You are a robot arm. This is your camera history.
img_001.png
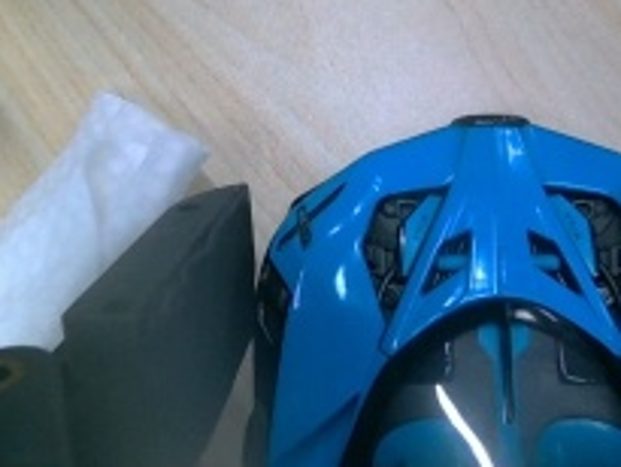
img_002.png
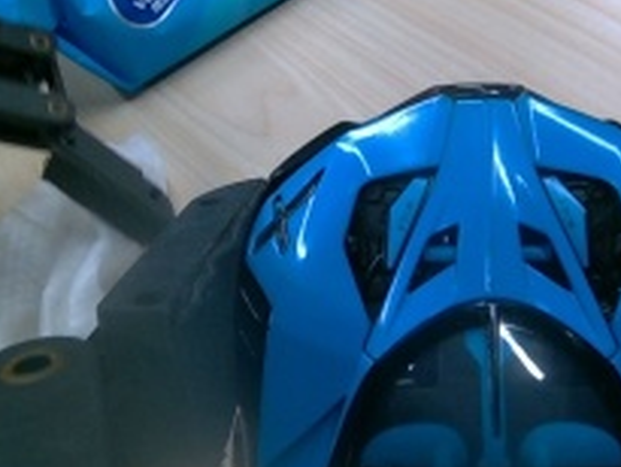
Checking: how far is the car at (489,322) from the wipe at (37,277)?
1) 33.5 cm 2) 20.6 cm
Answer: 2
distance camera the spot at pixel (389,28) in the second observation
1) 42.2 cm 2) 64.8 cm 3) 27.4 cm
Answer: 3
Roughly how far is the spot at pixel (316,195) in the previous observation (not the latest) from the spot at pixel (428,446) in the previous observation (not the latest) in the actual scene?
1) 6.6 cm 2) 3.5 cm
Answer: 2
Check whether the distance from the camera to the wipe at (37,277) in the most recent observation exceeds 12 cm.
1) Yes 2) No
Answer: 1
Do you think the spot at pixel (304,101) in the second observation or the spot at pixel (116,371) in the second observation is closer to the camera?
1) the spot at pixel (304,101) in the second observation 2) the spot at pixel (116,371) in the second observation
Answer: 2
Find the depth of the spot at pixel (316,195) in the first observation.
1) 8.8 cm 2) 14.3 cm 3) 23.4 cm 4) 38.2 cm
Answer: 1
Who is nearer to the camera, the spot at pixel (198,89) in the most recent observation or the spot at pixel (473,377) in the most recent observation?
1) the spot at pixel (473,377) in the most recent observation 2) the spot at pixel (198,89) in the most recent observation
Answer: 1
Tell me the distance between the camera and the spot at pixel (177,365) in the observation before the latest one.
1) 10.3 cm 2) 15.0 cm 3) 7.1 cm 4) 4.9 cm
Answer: 3
